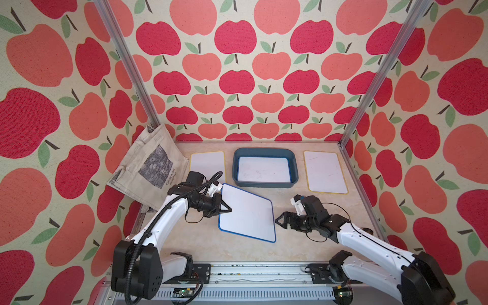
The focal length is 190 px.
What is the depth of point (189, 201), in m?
0.602
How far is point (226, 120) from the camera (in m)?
1.146
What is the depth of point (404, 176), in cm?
78.6
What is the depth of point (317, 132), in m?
1.222
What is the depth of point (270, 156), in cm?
115.2
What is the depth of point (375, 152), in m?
0.960
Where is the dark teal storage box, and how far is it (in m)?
(289, 153), 1.086 m
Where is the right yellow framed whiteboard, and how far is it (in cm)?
(324, 174), 106.8 cm
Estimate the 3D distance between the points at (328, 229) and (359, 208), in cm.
45.2
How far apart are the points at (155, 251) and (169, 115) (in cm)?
87.8
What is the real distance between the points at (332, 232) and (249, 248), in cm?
38.0
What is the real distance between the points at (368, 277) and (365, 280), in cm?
2.9
